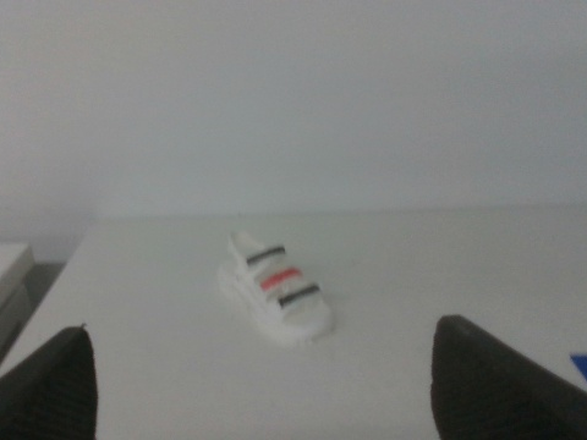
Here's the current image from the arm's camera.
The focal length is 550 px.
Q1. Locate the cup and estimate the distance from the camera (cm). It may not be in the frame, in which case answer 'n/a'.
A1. n/a

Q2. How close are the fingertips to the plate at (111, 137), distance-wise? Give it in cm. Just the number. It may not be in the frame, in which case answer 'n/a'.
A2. n/a

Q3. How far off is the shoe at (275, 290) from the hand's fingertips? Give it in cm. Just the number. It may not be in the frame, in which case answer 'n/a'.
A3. 31.8

